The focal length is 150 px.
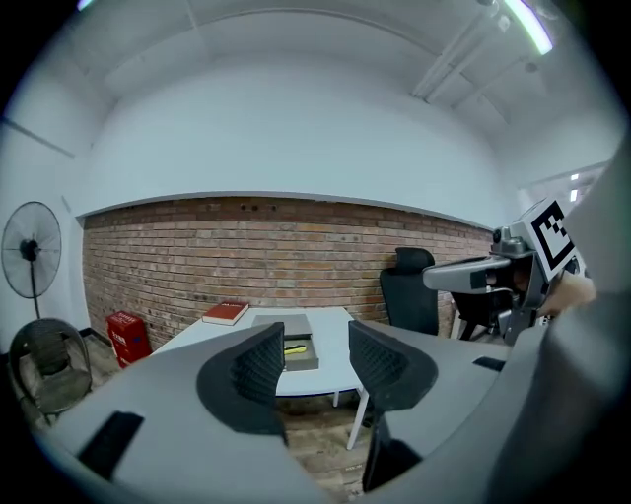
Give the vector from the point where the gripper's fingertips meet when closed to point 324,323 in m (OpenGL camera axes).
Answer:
(0.036, -0.297, -0.577)

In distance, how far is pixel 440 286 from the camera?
134 millimetres

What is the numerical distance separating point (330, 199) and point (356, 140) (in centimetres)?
43.7

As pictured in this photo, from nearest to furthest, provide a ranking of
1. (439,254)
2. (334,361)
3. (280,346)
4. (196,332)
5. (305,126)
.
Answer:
(280,346), (334,361), (196,332), (305,126), (439,254)

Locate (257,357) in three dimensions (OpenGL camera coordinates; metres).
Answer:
(-0.030, -0.054, -0.064)

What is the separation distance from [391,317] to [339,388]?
2.018 ft

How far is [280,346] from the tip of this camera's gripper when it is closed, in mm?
40

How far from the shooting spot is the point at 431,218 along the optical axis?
102.7 centimetres

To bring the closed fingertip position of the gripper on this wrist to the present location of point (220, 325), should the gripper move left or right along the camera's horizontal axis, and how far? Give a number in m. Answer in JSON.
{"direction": "left", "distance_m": 0.445}

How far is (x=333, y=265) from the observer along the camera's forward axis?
0.91 meters

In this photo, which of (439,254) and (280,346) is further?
(439,254)

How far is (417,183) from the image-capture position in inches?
33.62

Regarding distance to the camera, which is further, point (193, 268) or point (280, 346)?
point (193, 268)

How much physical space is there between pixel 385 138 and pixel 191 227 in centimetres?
141.5

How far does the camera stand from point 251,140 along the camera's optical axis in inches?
27.78

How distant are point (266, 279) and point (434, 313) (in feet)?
3.70

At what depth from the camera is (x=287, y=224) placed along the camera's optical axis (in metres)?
0.88

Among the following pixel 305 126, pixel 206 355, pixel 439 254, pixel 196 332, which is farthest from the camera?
pixel 439 254

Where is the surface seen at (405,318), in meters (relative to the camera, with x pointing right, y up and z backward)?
(0.546, -0.406, -0.782)

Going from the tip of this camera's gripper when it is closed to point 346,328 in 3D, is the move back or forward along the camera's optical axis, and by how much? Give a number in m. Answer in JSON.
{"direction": "forward", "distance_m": 0.522}

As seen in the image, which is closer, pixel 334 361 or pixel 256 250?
pixel 334 361

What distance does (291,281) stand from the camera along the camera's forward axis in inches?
34.31

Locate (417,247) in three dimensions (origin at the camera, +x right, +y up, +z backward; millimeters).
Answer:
(770, 35, -1002)

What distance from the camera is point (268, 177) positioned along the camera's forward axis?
28.49 inches

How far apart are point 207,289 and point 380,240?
1.16 meters

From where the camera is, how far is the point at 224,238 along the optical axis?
818 mm

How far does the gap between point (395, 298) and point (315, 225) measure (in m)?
0.66
